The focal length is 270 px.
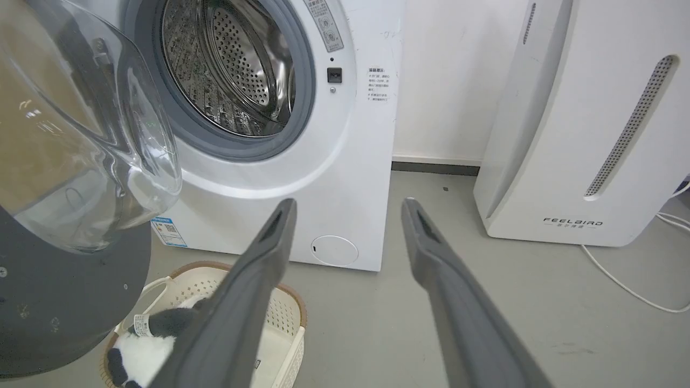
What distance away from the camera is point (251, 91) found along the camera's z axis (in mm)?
829

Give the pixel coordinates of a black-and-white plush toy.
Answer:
[140, 345]

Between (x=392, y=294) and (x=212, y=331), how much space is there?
0.64 meters

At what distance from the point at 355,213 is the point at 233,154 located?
0.27 m

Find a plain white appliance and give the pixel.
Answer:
[593,135]

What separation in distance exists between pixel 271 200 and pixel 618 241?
91.1 cm

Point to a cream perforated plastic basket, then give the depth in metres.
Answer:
[288, 324], 0.538 metres

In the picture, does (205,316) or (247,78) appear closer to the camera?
(205,316)

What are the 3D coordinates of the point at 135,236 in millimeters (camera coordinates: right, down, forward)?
(-235, 51, 293)

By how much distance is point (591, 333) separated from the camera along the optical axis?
1.771ft

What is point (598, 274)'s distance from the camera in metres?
0.65

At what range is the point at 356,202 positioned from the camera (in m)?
0.53

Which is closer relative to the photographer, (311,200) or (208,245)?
(311,200)

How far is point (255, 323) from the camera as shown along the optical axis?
71mm

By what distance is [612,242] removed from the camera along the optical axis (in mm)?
687

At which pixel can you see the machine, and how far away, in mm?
[334, 161], 479 mm

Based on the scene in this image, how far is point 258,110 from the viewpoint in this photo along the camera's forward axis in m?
0.85

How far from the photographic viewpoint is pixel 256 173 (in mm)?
547

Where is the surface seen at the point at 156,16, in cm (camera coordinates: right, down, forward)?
(-32.5, -30.5, 44.5)

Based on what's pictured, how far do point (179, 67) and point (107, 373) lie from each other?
60.0 centimetres

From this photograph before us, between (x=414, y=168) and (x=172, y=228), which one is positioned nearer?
(x=172, y=228)
